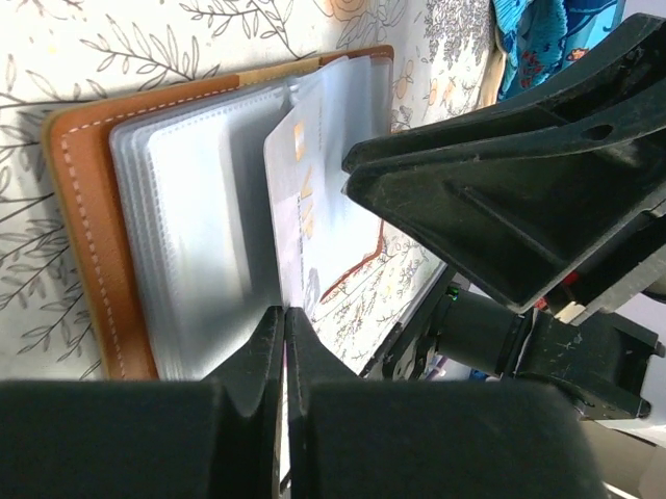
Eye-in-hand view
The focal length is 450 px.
* **the spot at pixel (515,195) distance to camera (centimeters):** 16.1
* **camera depth of the spot at pixel (315,207) (centimeters):** 16.7
* **3D dist the spot at pixel (151,267) to the spot at pixel (462,61) (centimeters):** 26.1
